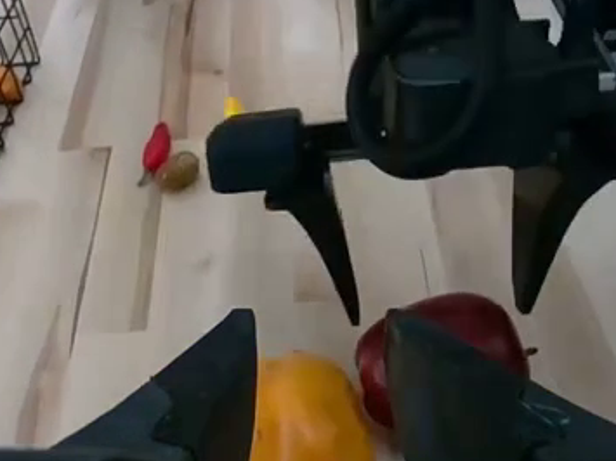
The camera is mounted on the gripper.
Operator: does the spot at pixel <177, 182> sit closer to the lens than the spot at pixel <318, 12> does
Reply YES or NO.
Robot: YES
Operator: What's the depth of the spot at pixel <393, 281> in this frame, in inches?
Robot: 13.3
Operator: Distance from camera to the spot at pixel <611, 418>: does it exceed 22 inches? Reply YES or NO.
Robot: NO
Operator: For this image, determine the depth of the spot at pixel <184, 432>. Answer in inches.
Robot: 2.4
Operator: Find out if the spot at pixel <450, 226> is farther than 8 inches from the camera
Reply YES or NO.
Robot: YES
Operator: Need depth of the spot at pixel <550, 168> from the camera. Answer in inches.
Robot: 9.2
